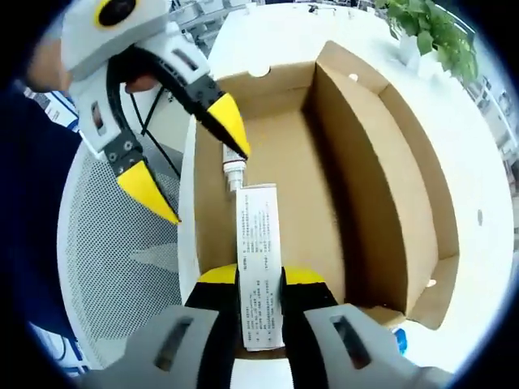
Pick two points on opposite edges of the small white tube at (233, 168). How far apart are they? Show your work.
Physical span ≈ 2.7 cm
Endpoints: (223, 168), (245, 168)
Span in pixels = 245 - 223 = 22 px
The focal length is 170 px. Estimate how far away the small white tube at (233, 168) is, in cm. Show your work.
Depth = focal length * physical span / span in pixels = 170 * 2.7 / 22 = 20.9 cm
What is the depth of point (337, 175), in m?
0.198
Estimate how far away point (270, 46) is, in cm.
35.8
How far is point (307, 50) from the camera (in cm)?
32.6
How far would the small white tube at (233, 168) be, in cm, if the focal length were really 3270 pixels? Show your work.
Depth = focal length * physical span / span in pixels = 3270 * 2.7 / 22 = 401.3 cm
